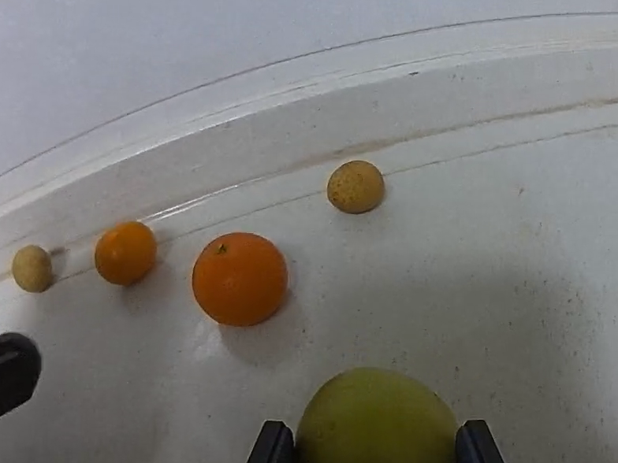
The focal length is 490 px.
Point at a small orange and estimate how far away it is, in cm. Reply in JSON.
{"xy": [241, 270], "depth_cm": 18.5}
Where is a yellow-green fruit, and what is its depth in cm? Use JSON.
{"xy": [373, 434], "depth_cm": 10.1}
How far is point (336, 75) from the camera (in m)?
0.248
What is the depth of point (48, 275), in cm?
24.1
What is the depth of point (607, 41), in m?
0.258
